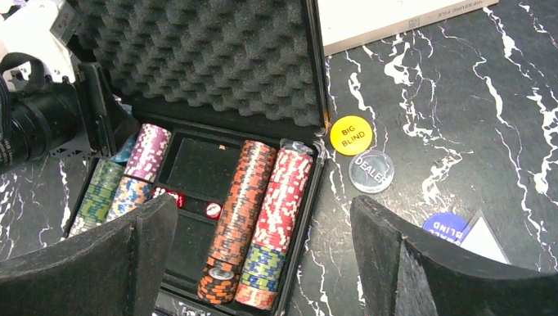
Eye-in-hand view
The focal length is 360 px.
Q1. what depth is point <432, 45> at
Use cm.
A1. Approximately 42.7cm

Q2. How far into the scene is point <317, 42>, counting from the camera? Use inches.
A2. Approximately 11.2in

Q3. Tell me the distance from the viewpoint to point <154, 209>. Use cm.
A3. Approximately 12.6cm

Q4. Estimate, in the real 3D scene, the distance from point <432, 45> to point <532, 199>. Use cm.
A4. Approximately 20.5cm

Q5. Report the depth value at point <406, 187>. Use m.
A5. Approximately 0.388m

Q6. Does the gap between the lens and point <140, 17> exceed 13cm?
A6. Yes

